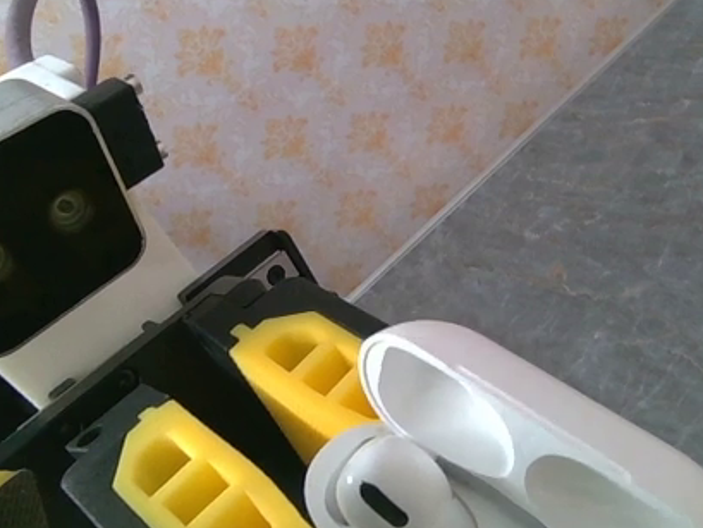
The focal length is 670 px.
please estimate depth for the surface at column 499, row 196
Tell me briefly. Looking through the camera, the surface at column 499, row 196 is about 68.6 cm away.
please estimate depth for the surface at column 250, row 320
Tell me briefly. Looking through the camera, the surface at column 250, row 320 is about 15.3 cm away.
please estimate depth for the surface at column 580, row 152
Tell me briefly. Looking through the camera, the surface at column 580, row 152 is about 64.8 cm away.
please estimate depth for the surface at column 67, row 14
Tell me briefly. Looking through the camera, the surface at column 67, row 14 is about 57.7 cm away.
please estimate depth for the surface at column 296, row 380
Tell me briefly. Looking through the camera, the surface at column 296, row 380 is about 13.7 cm away.
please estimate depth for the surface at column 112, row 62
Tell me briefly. Looking through the camera, the surface at column 112, row 62 is about 63.2 cm away.
